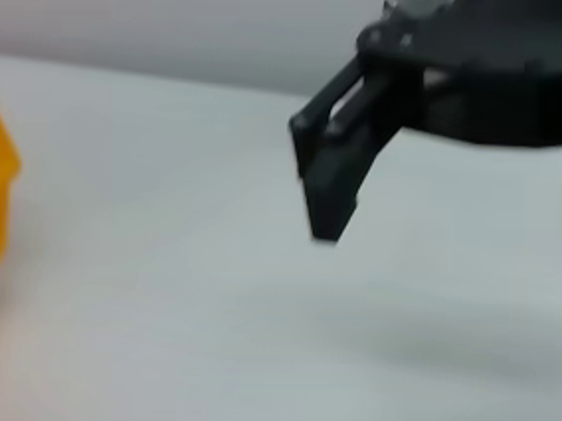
### Looking at this photo, is point (515, 178) farther from the camera than point (323, 340)? Return a boolean.
true

### What's the camera depth reading for point (268, 93)?
roughly 770 mm

### Does the camera see point (398, 97) at a greater distance than point (424, 301)? Return a boolean.
false

### From where the camera sits, does point (533, 327) lie nearer than point (452, 26)? Return a boolean.
false

### What's the 3D distance point (533, 327) to point (323, 340)?
roughly 98 mm

### What distance is there between point (452, 26) and point (424, 301)?
roughly 185 mm

### how far is point (268, 93) from point (398, 97) in real life
roughly 398 mm

